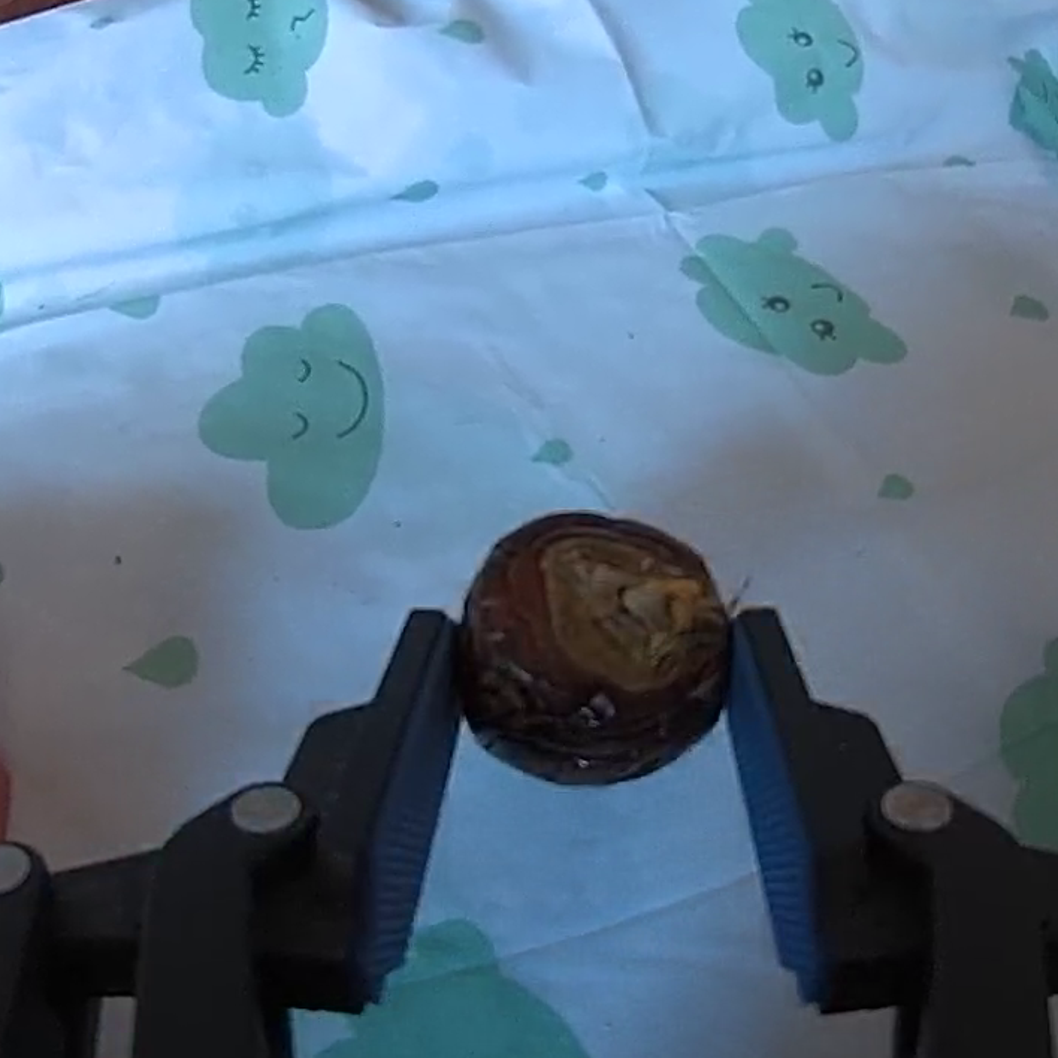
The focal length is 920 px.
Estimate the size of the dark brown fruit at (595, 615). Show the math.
Actual size ≈ 3.5 cm
Edge pixels: (589, 784), (599, 516)
Size in the image = √((599 − 589)² + (784 − 516)²) = 268 px
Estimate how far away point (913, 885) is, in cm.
6.9
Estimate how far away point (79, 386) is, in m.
0.205
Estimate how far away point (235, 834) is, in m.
0.072
